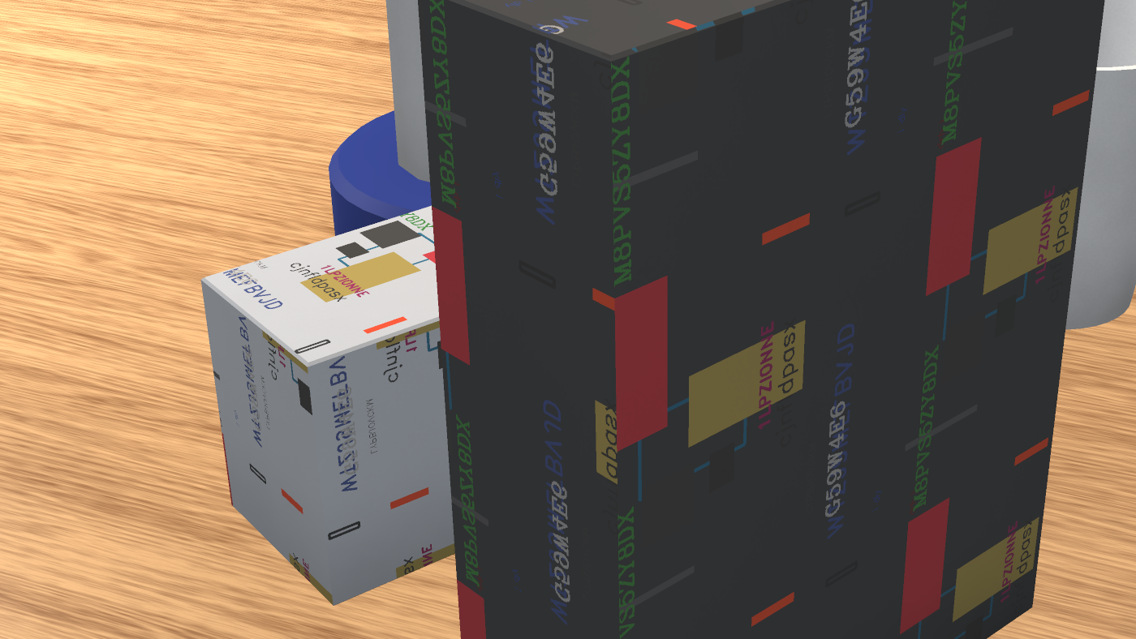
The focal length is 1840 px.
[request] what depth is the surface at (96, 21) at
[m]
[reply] 0.982 m
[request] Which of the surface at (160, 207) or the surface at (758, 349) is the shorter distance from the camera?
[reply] the surface at (758, 349)
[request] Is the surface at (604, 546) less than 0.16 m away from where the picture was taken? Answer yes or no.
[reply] no
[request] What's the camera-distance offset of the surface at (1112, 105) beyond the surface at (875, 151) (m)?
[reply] 0.212 m
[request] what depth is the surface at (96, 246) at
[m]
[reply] 0.743 m
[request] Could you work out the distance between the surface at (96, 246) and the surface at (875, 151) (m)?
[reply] 0.431 m
